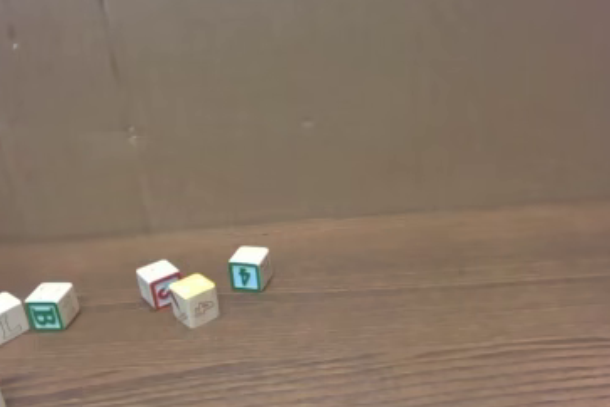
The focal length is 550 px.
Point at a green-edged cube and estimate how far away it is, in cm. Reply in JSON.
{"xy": [251, 261], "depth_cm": 49.0}
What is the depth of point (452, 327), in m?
0.427
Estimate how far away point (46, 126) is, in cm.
58.9
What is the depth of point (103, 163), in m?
0.608
